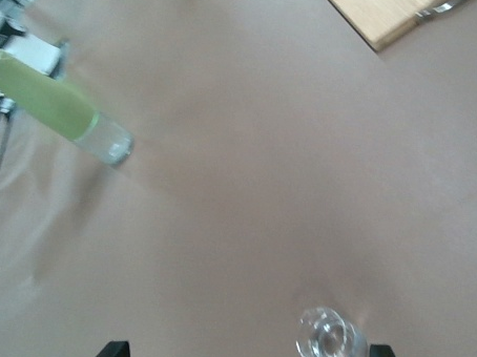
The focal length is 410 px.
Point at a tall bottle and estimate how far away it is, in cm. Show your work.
Pixel: (49, 100)
Edges: (47, 125), (72, 87)
Size in the image = √((72 - 47)² + (125 - 87)²) = 45 px
Real size ≈ 7.3 cm
Depth = focal length × real size / size in the image = 410 × 7.3 / 45 = 66.5 cm
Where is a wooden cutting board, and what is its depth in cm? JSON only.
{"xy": [380, 3], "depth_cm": 55.2}
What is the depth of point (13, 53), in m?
1.015
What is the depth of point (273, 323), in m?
0.439
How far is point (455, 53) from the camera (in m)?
0.478
